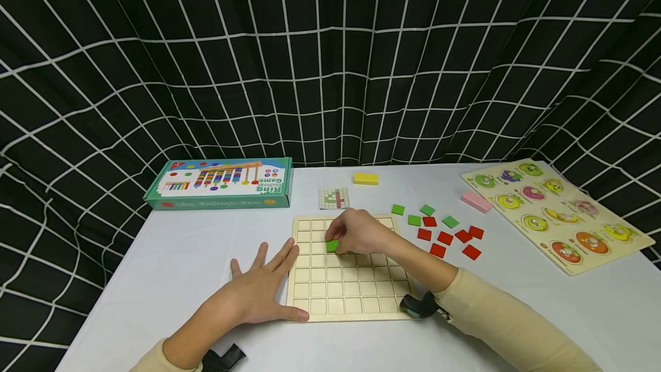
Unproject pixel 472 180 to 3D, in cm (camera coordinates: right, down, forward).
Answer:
(36.3, -1.3, 60.2)

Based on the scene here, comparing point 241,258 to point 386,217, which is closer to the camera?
point 241,258

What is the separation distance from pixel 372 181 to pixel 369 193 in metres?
0.041

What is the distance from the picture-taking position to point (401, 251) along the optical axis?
0.356m

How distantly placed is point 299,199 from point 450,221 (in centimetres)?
33.4

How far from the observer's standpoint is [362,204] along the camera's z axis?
0.560 metres

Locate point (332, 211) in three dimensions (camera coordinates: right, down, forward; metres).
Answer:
(0.017, 0.065, 0.550)

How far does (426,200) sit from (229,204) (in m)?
0.449

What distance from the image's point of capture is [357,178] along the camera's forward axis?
613mm

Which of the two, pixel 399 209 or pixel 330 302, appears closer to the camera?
pixel 330 302

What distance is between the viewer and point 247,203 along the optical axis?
1.797 feet

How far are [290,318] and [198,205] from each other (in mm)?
333

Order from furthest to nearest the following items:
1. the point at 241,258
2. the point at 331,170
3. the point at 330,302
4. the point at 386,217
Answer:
the point at 331,170, the point at 386,217, the point at 241,258, the point at 330,302

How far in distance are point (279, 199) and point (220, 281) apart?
0.205 metres

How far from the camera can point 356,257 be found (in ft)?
1.537

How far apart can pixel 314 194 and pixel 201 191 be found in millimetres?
253

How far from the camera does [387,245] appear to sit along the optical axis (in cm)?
36.4

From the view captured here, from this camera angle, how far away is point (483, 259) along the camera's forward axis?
46.3 centimetres

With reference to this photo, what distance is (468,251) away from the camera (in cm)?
47.7

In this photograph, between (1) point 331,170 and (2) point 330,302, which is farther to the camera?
(1) point 331,170

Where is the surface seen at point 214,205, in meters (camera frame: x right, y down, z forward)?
(-0.248, 0.049, 0.549)

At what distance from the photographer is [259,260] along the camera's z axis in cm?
45.7

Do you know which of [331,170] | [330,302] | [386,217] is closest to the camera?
[330,302]
